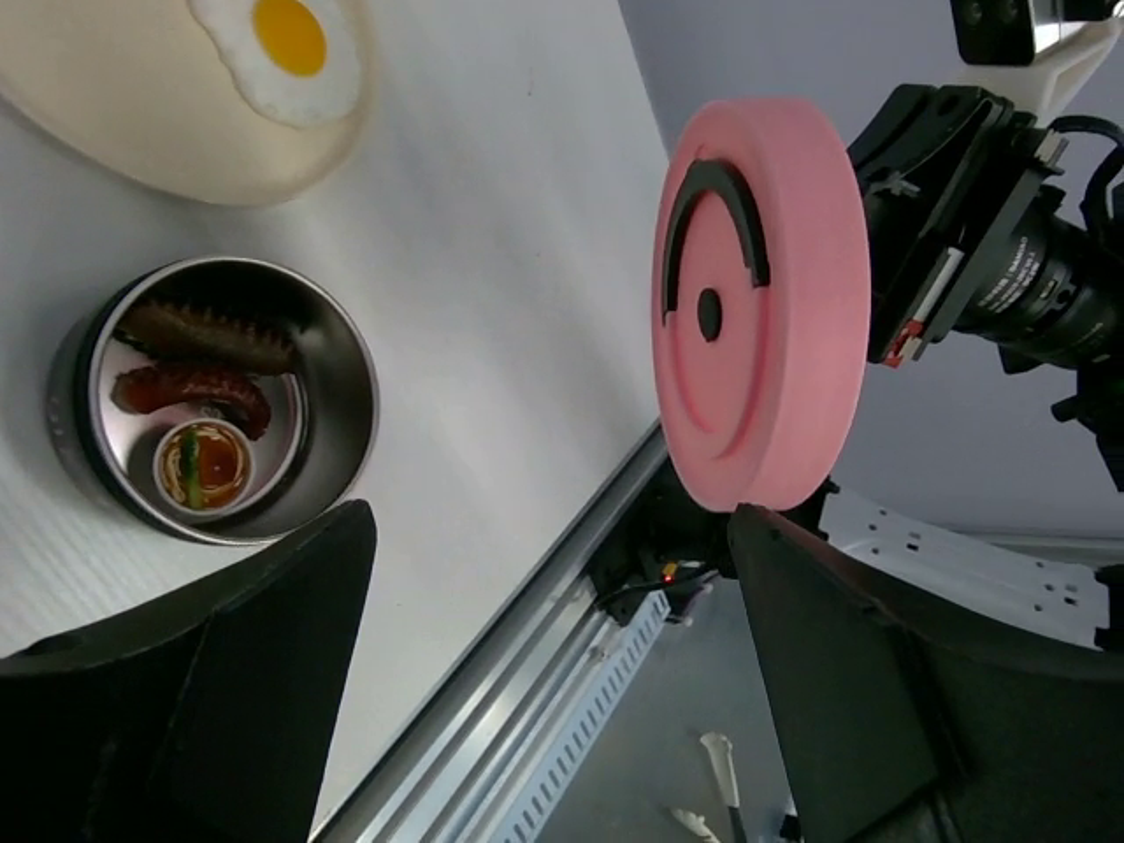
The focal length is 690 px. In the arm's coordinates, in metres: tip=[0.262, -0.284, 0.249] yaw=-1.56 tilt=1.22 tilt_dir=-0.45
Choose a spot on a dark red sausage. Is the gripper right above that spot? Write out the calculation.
Dark red sausage: pixel (143, 390)
Where the gripper would land: (157, 512)
Offset right in the image ≈ -0.008 m
Offset up in the image ≈ 0.050 m
Image right, in the arm's axes = (cos(yaw), sin(yaw)) = (cos(-1.56), sin(-1.56)) = (0.011, -1.000)
Image up, in the arm's axes = (-sin(yaw), cos(yaw)) = (1.000, 0.011)
Move = offset right · image right + offset up · image up = -0.008 · (0.011, -1.000) + 0.050 · (1.000, 0.011) = (0.050, 0.009) m
Goal = tip + move = (0.262, -0.284) + (0.050, 0.009) = (0.312, -0.275) m
Distance to move = √(0.050² + 0.009²) = 0.051 m
Lined up (within 0.02 m)? 0.051 ≥ 0.02, so no
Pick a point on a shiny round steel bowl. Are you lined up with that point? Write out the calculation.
Shiny round steel bowl: pixel (309, 455)
Where the gripper would land: (157, 512)
Offset right in the image ≈ 0.072 m
Offset up in the image ≈ 0.030 m
Image right, in the arm's axes = (cos(yaw), sin(yaw)) = (cos(-1.56), sin(-1.56)) = (0.011, -1.000)
Image up, in the arm's axes = (-sin(yaw), cos(yaw)) = (1.000, 0.011)
Move = offset right · image right + offset up · image up = 0.072 · (0.011, -1.000) + 0.030 · (1.000, 0.011) = (0.031, -0.072) m
Goal = tip + move = (0.262, -0.284) + (0.031, -0.072) = (0.293, -0.356) m
Distance to move = √(0.031² + (-0.072)²) = 0.078 m
Lined up (within 0.02 m)? 0.078 ≥ 0.02, so no
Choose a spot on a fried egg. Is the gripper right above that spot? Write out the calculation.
Fried egg: pixel (290, 57)
Where the gripper would land: (157, 512)
Offset right in the image ≈ 0.043 m
Offset up in the image ≈ 0.233 m
Image right, in the arm's axes = (cos(yaw), sin(yaw)) = (cos(-1.56), sin(-1.56)) = (0.011, -1.000)
Image up, in the arm's axes = (-sin(yaw), cos(yaw)) = (1.000, 0.011)
Move = offset right · image right + offset up · image up = 0.043 · (0.011, -1.000) + 0.233 · (1.000, 0.011) = (0.233, -0.040) m
Goal = tip + move = (0.262, -0.284) + (0.233, -0.040) = (0.495, -0.324) m
Distance to move = √(0.233² + (-0.040)²) = 0.236 m
Lined up (within 0.02 m)? 0.236 ≥ 0.02, so no
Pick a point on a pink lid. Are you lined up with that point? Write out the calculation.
Pink lid: pixel (763, 311)
Where the gripper would land: (157, 512)
Offset right in the image ≈ 0.046 m
Offset up in the image ≈ 0.052 m
Image right, in the arm's axes = (cos(yaw), sin(yaw)) = (cos(-1.56), sin(-1.56)) = (0.011, -1.000)
Image up, in the arm's axes = (-sin(yaw), cos(yaw)) = (1.000, 0.011)
Move = offset right · image right + offset up · image up = 0.046 · (0.011, -1.000) + 0.052 · (1.000, 0.011) = (0.053, -0.045) m
Goal = tip + move = (0.262, -0.284) + (0.053, -0.045) = (0.315, -0.329) m
Distance to move = √(0.053² + (-0.045)²) = 0.070 m
Lined up (within 0.02 m)? 0.070 ≥ 0.02, so no
